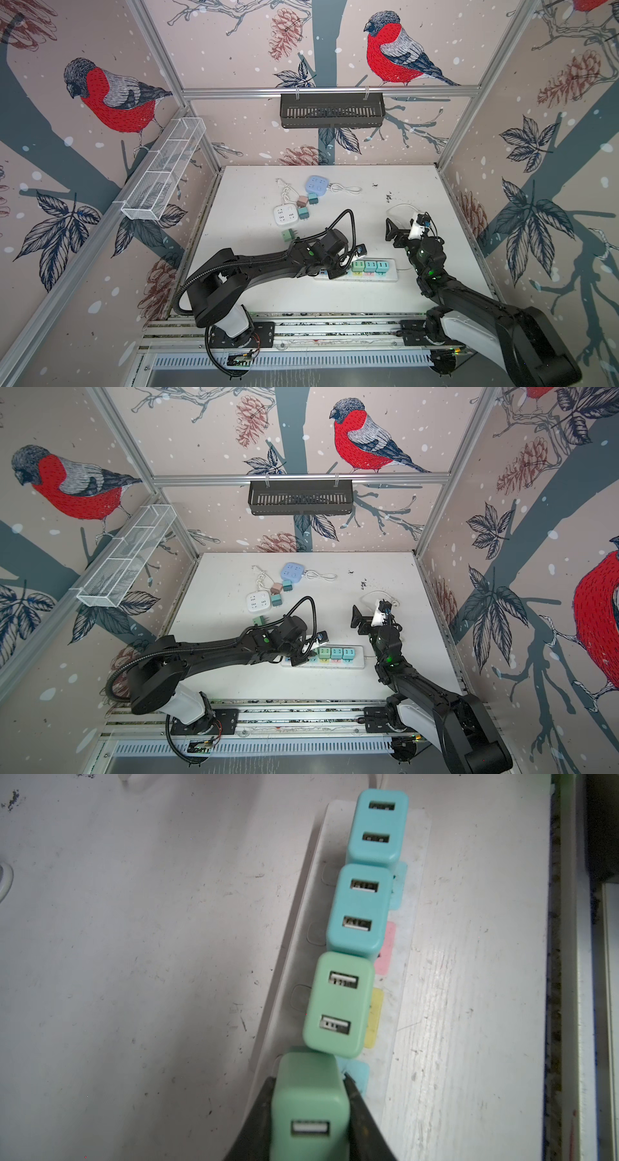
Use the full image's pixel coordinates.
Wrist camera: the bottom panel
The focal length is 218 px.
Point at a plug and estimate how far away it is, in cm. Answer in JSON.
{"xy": [308, 1109], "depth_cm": 7.1}
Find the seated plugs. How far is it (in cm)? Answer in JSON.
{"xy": [337, 1005], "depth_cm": 9.6}
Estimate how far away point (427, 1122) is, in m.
0.143
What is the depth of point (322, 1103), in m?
0.071
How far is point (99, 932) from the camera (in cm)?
20.7
